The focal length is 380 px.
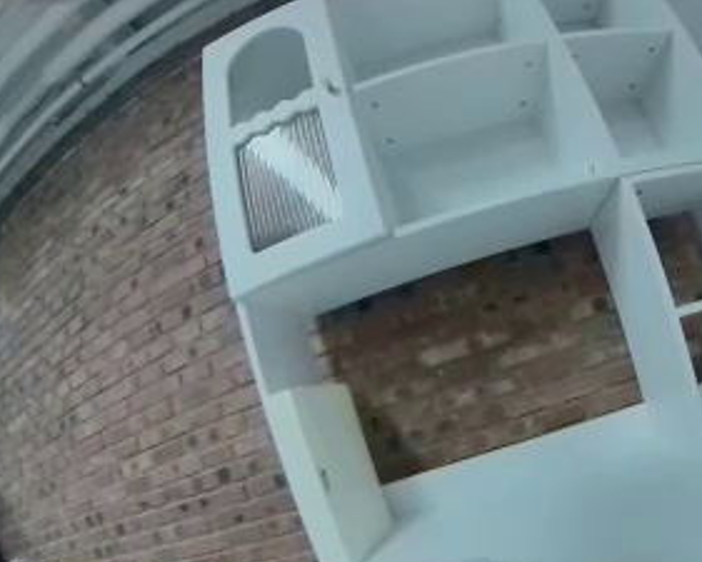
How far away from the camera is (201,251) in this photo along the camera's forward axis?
45.76 inches

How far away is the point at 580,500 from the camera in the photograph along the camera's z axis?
0.433m

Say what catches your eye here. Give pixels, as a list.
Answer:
- brick wall (106,310)

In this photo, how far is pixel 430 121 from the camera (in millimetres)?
850

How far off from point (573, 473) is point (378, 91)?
839 mm

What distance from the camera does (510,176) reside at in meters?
0.831

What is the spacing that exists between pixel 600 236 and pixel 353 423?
0.639m

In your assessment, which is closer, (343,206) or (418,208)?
(343,206)

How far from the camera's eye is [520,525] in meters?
0.441

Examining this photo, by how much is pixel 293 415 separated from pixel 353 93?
58.5cm

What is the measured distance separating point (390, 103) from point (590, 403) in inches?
30.59

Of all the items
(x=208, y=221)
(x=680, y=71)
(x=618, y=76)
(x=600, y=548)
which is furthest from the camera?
(x=208, y=221)

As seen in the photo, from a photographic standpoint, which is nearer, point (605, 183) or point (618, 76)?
point (605, 183)

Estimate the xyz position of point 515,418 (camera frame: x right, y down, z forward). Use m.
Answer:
(0.358, 0.301, 0.751)

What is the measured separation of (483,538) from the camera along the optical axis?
0.454 metres

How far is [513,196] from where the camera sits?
596 mm

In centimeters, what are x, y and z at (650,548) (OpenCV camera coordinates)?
(29.6, 27.0, 23.7)

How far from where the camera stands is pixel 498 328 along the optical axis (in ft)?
2.680
